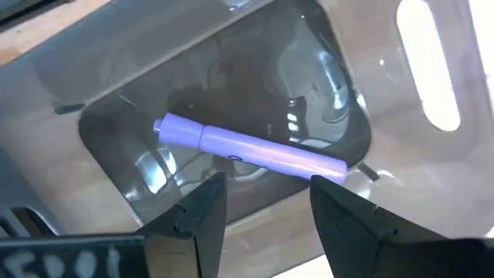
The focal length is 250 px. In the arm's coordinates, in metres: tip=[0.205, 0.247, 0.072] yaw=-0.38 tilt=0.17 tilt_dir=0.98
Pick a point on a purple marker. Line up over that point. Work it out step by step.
Purple marker: pixel (251, 147)
Where the gripper would land: (263, 157)
Gap right in the picture ≈ -0.007 m
Gap up in the picture ≈ 0.007 m
Picture right, in the arm's axes = (cos(yaw), sin(yaw)) = (cos(-0.38), sin(-0.38)) = (0.929, -0.371)
Picture up, in the arm's axes = (-sin(yaw), cos(yaw)) = (0.371, 0.929)
Move = gap right × picture right + gap up × picture up = -0.007 × (0.929, -0.371) + 0.007 × (0.371, 0.929) = (-0.004, 0.009) m
Target = tip + move = (0.205, 0.247) + (-0.004, 0.009) = (0.201, 0.256) m
Distance to move = √((-0.004)² + 0.009²) = 0.010 m
Already lined up (within 0.02 m)? 0.010 < 0.02, so yes
